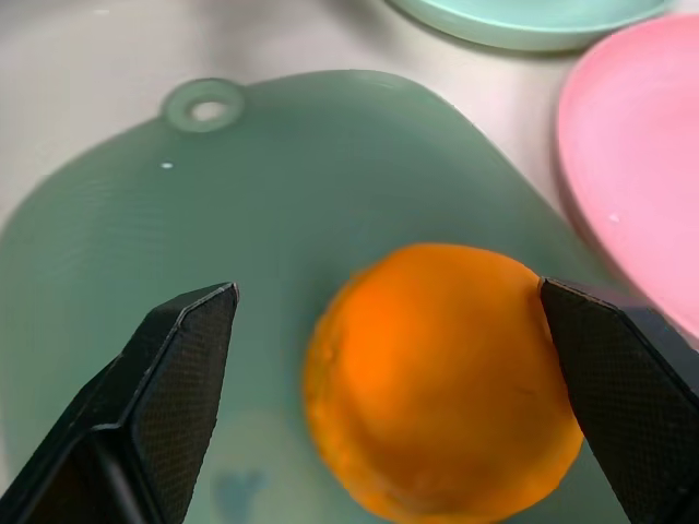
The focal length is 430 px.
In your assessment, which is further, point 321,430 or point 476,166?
point 476,166

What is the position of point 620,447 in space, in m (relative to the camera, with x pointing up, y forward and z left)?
(-0.031, 0.070, -0.046)

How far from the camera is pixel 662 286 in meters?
0.167

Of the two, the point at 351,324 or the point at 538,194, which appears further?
the point at 538,194

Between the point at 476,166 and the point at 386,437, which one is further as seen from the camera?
the point at 476,166

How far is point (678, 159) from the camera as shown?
0.198 meters

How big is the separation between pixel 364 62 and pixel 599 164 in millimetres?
124

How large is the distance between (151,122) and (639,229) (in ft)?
0.723

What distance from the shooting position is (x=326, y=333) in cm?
10.0

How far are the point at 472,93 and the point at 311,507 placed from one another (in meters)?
0.195

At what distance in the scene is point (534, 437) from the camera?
86 millimetres

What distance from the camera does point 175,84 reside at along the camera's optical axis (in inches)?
8.33

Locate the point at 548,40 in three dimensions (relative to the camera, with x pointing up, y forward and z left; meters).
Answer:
(0.115, 0.223, -0.107)

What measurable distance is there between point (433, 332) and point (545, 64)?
196mm

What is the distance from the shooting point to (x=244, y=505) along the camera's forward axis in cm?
13.0

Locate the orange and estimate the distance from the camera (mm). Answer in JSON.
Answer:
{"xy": [442, 382], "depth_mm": 89}

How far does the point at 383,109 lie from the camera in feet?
0.680

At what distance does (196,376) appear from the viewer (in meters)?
0.075
